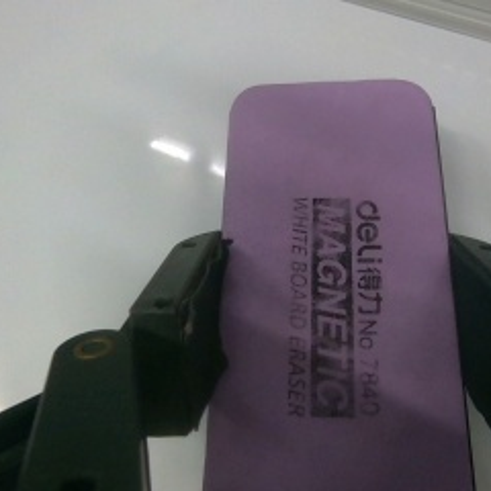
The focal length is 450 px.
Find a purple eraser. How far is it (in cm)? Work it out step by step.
Pixel: (338, 410)
Edges: (224, 286), (451, 286)
Span in the image = 451 - 224 = 227 px
Physical span ~ 4.3 cm
Distance = focal length * physical span / span in the image = 450 * 4.3 / 227 = 8.5 cm
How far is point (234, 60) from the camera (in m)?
0.151
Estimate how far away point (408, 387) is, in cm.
7.9
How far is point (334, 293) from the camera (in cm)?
8.4
